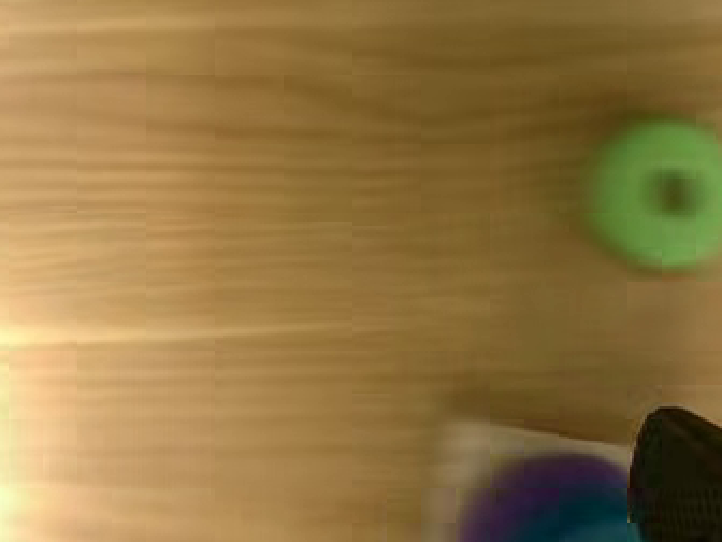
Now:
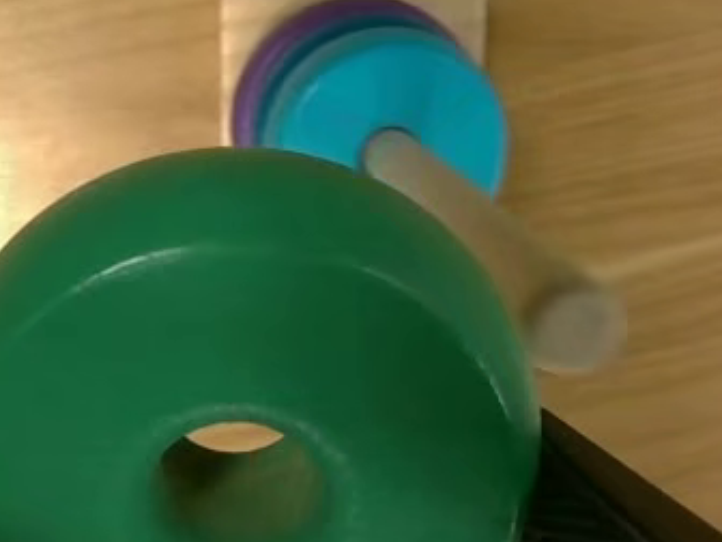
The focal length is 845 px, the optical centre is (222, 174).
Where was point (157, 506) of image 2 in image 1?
moved
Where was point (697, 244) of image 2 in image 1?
out of view
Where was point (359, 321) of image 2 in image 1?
moved
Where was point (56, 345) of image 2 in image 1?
moved
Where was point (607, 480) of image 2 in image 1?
on the gripper
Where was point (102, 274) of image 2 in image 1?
moved
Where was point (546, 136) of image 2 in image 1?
out of view
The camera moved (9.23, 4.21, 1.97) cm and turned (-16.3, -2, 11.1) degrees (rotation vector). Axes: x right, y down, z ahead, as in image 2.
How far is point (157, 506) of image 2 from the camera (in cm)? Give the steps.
In image 1: it moved, so can't triangulate
Depth by eye: about 8.2 cm
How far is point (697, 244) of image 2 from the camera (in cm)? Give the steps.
In image 1: out of view, so can't triangulate
Depth by eye: about 30.7 cm
